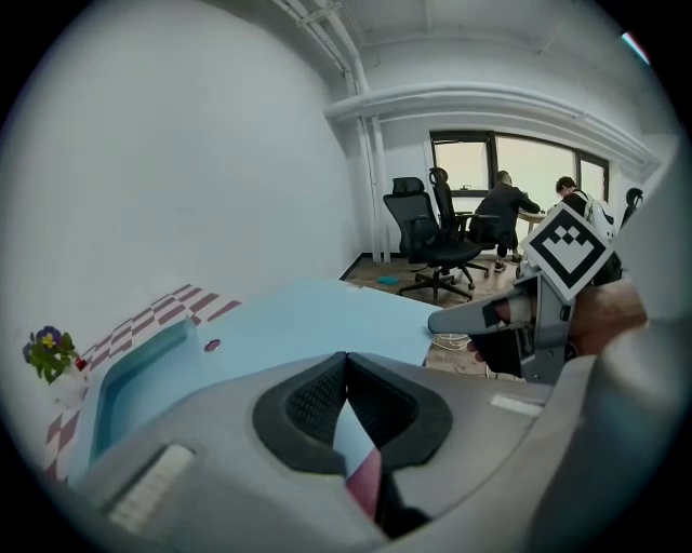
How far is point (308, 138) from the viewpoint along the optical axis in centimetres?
119.0

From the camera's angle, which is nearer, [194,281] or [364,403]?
[364,403]

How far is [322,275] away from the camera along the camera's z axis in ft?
5.045

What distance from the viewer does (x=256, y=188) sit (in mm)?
815

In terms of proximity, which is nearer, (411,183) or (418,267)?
(411,183)

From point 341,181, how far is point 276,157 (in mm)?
1058

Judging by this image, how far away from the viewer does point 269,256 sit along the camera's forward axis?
37.45 inches

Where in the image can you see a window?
[508, 163]

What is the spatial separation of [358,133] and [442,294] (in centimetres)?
209.7

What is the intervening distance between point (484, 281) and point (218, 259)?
2316 mm

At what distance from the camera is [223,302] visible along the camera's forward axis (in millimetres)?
317

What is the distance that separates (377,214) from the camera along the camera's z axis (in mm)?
2052

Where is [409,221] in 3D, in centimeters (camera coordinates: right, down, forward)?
(44.6, -38.5, 106.4)

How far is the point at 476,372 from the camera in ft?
2.359

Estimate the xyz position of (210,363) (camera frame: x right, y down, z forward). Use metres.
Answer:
(-0.176, 0.113, 0.162)

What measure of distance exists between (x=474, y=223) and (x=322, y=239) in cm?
151.3

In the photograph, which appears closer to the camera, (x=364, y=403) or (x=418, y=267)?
(x=364, y=403)

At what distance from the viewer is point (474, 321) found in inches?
5.01
